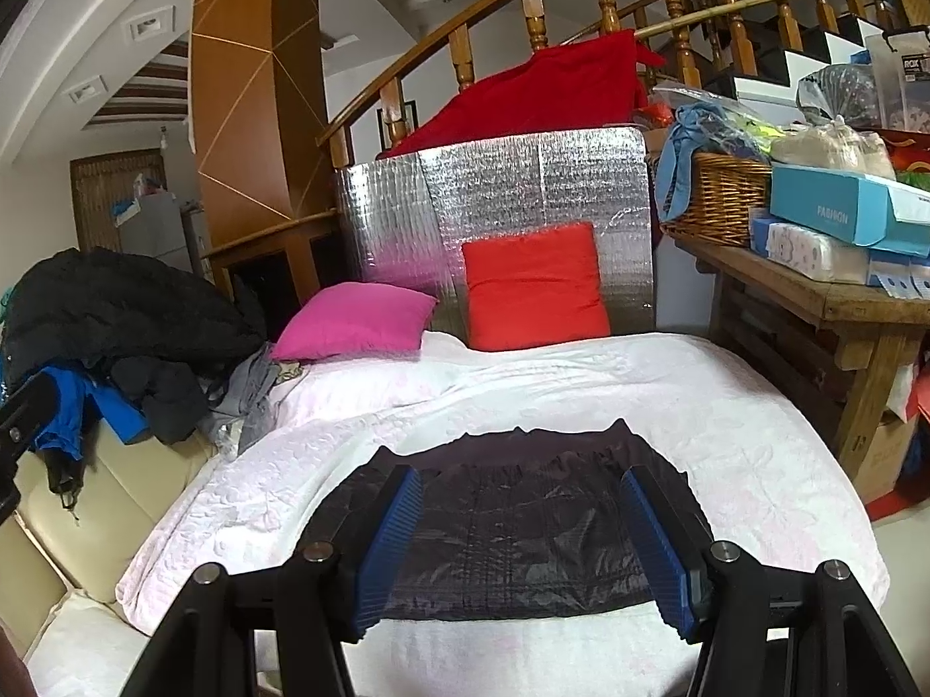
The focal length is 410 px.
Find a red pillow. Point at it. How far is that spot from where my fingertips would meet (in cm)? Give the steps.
Where the fingertips would meet: pixel (519, 472), depth ≈ 12.9 cm
Red pillow: pixel (536, 287), depth ≈ 116.1 cm
Ahead = object depth - fingertip depth = 116.1 - 12.9 = 103.2 cm
Right of the fingertips ≈ 5.8 cm
Down from the fingertips ≈ -24.7 cm
Distance = √(ahead² + right² + down²) = √(103.2² + 5.8² + (-24.7)²) = 106.3 cm
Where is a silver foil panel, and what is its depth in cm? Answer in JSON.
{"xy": [497, 202], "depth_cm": 120.5}
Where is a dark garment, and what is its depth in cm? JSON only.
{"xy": [523, 532], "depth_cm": 42.6}
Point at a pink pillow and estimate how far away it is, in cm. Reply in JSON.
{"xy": [354, 321], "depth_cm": 92.1}
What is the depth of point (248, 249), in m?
1.04
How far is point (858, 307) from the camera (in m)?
0.46
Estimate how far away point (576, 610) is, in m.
0.36
